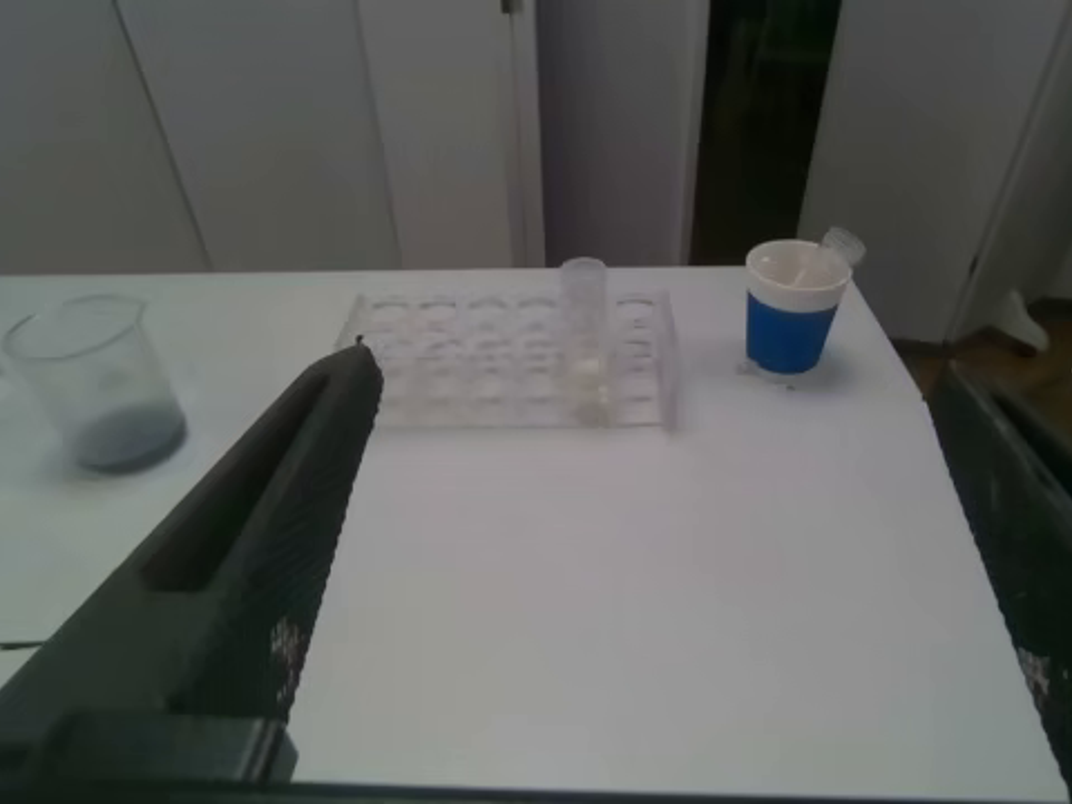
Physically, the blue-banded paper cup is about 10.1cm in length.
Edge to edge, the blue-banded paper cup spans 6.3cm.
